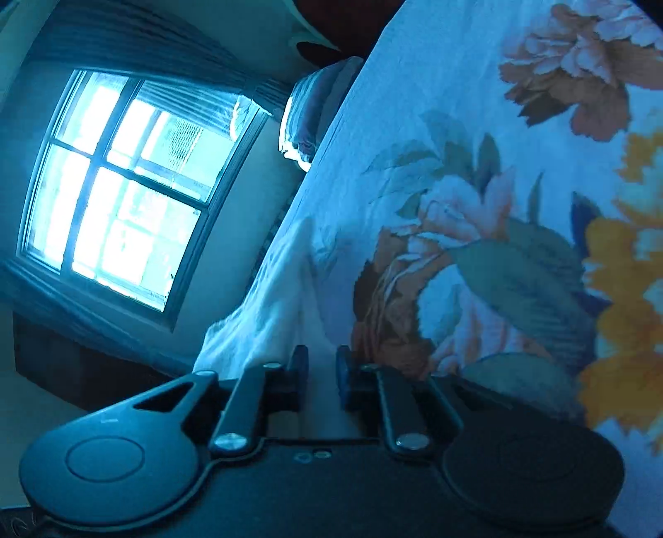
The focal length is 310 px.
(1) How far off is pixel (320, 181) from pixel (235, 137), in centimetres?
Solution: 190.1
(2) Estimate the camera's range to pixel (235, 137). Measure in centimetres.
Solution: 188.7
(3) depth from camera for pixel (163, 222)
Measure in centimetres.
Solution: 182.3
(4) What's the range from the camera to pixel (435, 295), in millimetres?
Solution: 114
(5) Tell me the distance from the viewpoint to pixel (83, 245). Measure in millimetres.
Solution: 1682
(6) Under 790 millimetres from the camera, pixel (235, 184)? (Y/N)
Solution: N
